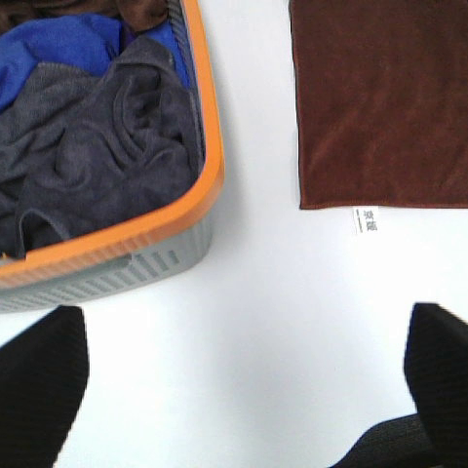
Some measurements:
Question: Would the hand remain short of the dark grey cloth at (87, 153) following a 130 mm forward move along its axis?
Options: No | Yes
Answer: Yes

Question: Before grasping the dark grey cloth at (87, 153), should you move the gripper right?
Options: No | Yes
Answer: No

